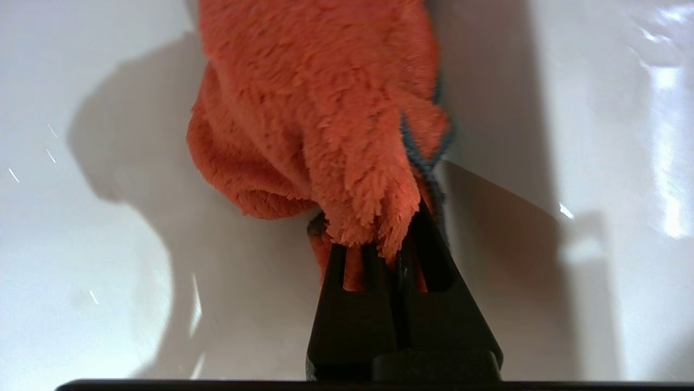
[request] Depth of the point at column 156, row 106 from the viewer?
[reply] 13.5 cm
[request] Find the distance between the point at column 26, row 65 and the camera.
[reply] 12.5 cm
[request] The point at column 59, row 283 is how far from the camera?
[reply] 13.1 cm
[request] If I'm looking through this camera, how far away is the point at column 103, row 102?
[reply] 13.1 cm
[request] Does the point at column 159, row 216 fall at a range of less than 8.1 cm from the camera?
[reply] no
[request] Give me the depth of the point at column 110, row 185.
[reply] 13.3 cm
